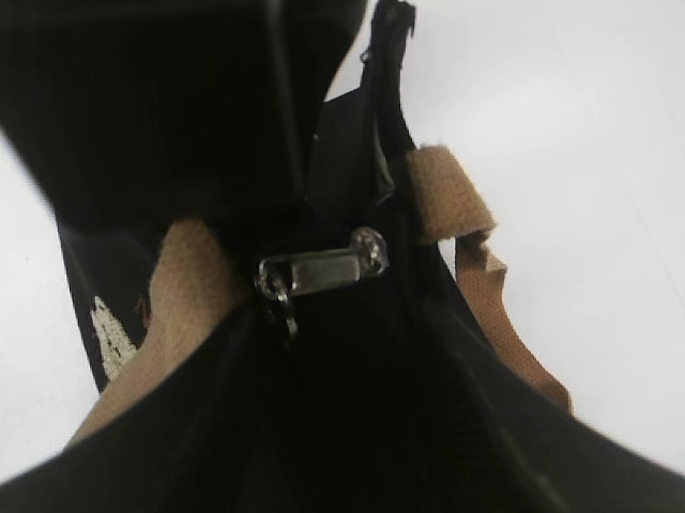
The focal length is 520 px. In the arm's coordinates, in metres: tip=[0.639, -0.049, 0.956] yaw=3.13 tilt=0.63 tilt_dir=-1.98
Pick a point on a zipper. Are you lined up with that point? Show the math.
Zipper: at (320, 267)
Spot straight below the gripper: (339, 347)
Offset right in the picture ≈ -0.008 m
Offset up in the picture ≈ 0.017 m
Picture right, in the arm's axes = (cos(yaw), sin(yaw)) = (cos(3.13), sin(3.13)) = (-1.000, 0.012)
Picture up, in the arm's axes = (-sin(yaw), cos(yaw)) = (-0.012, -1.000)
Move = offset right · picture right + offset up · picture up = -0.008 · (-1.000, 0.012) + 0.017 · (-0.012, -1.000) = (0.008, -0.017) m
Goal = tip + move = (0.639, -0.049) + (0.008, -0.017) = (0.647, -0.066) m
Length of the move = √(0.008² + (-0.017)²) = 0.019 m
Lined up (within 0.02 m)? 0.019 < 0.02, so yes
